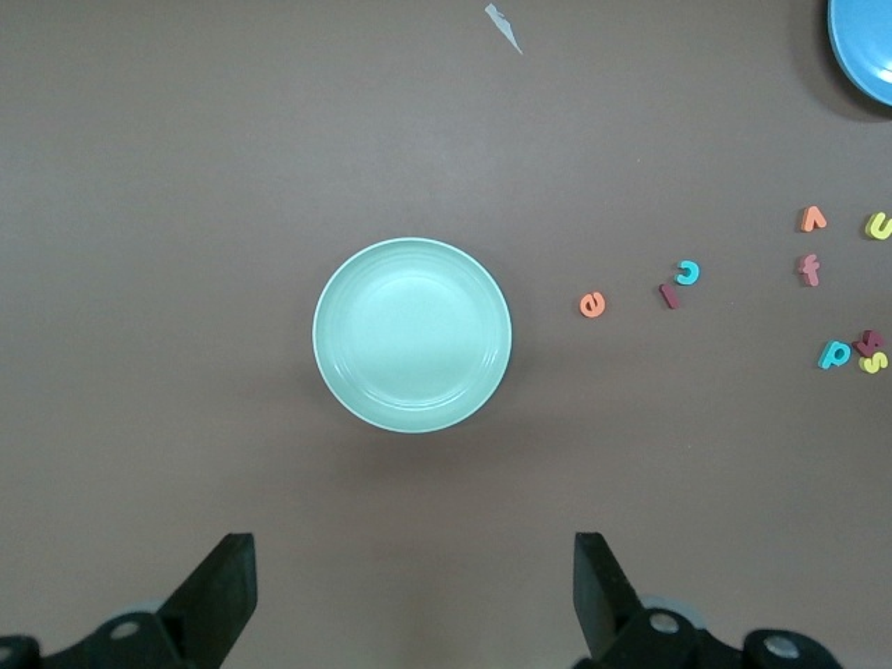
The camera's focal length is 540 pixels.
For the gripper to line up with the plate near <413, 319>, what vertical move in the gripper's frame is needed? Answer in a sentence. The up/down offset of the plate near <413, 319> from the tool axis, in the tool frame, is 1.9 inches up.
Relative to my fingertips, how far to the side is the plate near <413, 319>? Answer in a sentence. Laterally, the plate near <413, 319> lies away from the gripper tips by 1.1 inches to the left.
Along the approach axis, how far is the plate near <413, 319> ahead of the jaws? Answer in a sentence. Moving straight along its axis, the tool tip reaches the level of the plate near <413, 319> after 15.6 inches.
